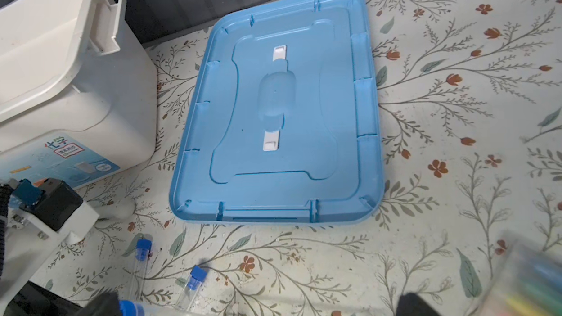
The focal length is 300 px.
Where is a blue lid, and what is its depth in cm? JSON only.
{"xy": [281, 145], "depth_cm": 36.3}
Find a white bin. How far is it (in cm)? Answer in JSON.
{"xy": [32, 92], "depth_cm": 28.4}
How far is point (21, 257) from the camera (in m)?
0.213
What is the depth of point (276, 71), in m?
0.425
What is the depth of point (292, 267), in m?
0.295
